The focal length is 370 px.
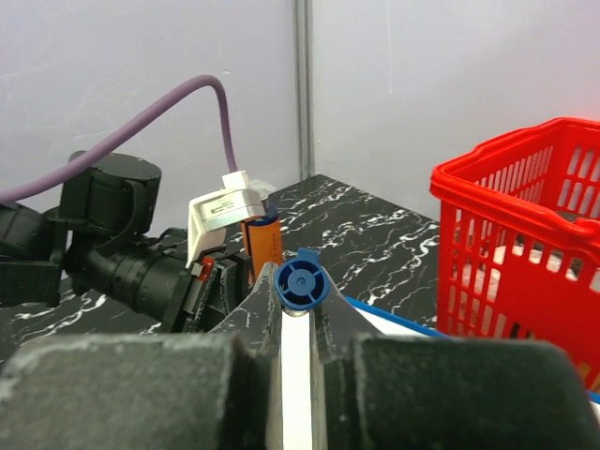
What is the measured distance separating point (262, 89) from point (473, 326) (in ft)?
2.06

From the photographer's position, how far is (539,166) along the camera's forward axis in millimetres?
510

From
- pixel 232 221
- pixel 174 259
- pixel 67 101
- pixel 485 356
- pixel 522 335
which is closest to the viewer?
pixel 485 356

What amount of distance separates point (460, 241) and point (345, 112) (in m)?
0.52

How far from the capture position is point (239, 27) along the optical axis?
0.71 m

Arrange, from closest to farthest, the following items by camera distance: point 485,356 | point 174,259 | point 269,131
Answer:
point 485,356 → point 174,259 → point 269,131

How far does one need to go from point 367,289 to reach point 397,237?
0.533 feet

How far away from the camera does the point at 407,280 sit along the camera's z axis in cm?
59.1

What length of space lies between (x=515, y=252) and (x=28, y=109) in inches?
26.52

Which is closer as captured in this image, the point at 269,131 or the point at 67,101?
the point at 67,101

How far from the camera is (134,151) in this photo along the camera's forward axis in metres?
0.67

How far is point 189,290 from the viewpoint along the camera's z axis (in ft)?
0.93

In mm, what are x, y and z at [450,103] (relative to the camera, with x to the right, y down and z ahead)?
(255, -218, 633)

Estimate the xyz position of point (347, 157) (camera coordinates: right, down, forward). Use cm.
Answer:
(10.3, -17.0, 86.9)

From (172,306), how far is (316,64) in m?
0.70

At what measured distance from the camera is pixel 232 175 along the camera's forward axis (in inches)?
12.50

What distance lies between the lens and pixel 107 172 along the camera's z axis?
0.27 meters

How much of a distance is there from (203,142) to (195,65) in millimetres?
147

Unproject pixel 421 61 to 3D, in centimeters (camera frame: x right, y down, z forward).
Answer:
(20.7, -29.5, 64.1)

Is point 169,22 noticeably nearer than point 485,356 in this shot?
No

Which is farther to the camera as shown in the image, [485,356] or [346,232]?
[346,232]

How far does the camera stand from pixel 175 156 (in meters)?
0.72

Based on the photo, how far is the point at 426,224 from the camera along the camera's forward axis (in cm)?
73.5
